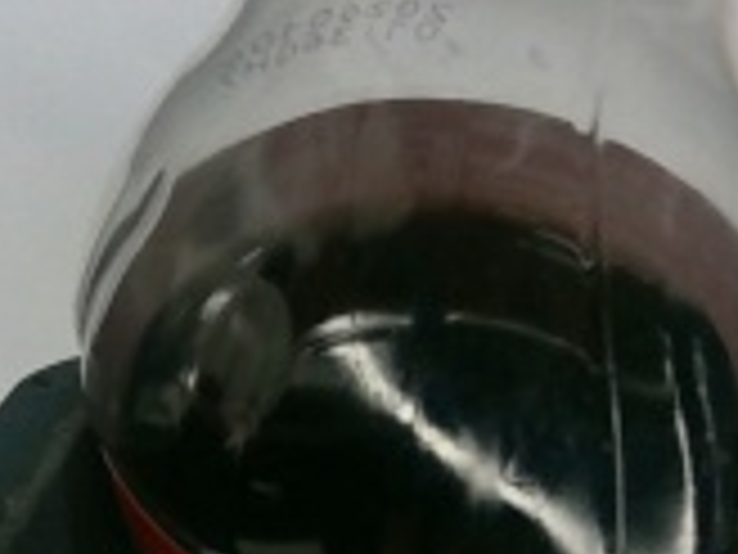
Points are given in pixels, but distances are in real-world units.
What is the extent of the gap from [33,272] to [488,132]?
0.210 meters

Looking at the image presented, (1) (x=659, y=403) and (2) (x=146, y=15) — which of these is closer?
(1) (x=659, y=403)

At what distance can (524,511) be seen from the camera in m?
0.068

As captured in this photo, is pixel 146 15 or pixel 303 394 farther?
pixel 146 15

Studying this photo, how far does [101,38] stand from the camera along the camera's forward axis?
32.8cm

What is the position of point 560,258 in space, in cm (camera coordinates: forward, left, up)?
(7.0, -1.3, 0.1)

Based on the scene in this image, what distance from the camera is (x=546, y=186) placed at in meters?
0.069

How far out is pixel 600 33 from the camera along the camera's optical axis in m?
0.064

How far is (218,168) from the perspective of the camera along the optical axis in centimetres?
7.6

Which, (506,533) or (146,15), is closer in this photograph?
(506,533)

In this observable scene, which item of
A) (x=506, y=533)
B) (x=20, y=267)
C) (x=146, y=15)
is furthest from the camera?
(x=146, y=15)

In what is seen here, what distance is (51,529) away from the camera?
0.075 m

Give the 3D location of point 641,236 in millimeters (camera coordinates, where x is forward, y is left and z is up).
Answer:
(71, -19, 3)

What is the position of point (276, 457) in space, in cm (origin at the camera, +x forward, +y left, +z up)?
(7.0, 0.7, -1.3)

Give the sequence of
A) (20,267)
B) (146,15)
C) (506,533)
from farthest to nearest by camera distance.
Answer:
(146,15), (20,267), (506,533)

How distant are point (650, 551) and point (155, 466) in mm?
37

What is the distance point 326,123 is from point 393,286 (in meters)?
0.013

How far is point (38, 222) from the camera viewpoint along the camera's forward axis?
26.7cm

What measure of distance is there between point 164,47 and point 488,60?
0.278 m

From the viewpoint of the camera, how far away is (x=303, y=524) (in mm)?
69

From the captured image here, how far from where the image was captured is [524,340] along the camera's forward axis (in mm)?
69

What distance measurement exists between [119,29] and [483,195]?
11.37 inches
